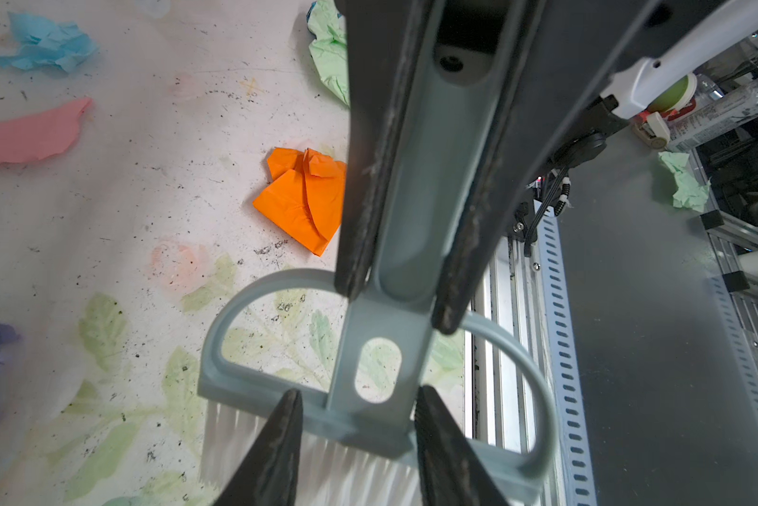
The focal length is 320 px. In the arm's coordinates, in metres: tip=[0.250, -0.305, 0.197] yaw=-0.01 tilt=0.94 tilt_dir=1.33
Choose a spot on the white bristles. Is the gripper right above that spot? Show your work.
White bristles: at (350, 479)
Spot straight below the gripper: (358, 411)
Gap right in the picture: about -0.001 m
Gap up in the picture: about -0.017 m
Picture right, in the arm's axes = (cos(yaw), sin(yaw)) = (cos(-0.01), sin(-0.01)) = (1.000, -0.010)
Picture up, in the arm's axes = (-sin(yaw), cos(yaw)) = (0.010, 1.000)
Move = gap right * picture right + gap up * picture up = -0.001 * (1.000, -0.010) + (-0.017) * (0.010, 1.000) = (-0.001, -0.017) m
Target = tip + move = (0.250, -0.305) + (-0.001, -0.017) = (0.249, -0.322) m
Length of the move = sqrt((-0.001)^2 + (-0.017)^2) = 0.017 m
Lined up (within 0.02 m)? 0.017 < 0.02, so yes
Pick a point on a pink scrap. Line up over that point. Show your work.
Pink scrap: at (6, 137)
Spot straight below the gripper: (358, 411)
Gap right in the picture: about -0.236 m
Gap up in the picture: about 0.174 m
Picture right, in the arm's axes = (cos(yaw), sin(yaw)) = (cos(-0.01), sin(-0.01)) = (1.000, -0.010)
Picture up, in the arm's axes = (-sin(yaw), cos(yaw)) = (0.010, 1.000)
Move = gap right * picture right + gap up * picture up = -0.236 * (1.000, -0.010) + 0.174 * (0.010, 1.000) = (-0.234, 0.176) m
Target = tip + move = (0.250, -0.305) + (-0.234, 0.176) = (0.016, -0.129) m
Length of the move = sqrt((-0.234)^2 + 0.176^2) = 0.293 m
Lined up before moving (within 0.02 m)? 0.293 >= 0.02, so no
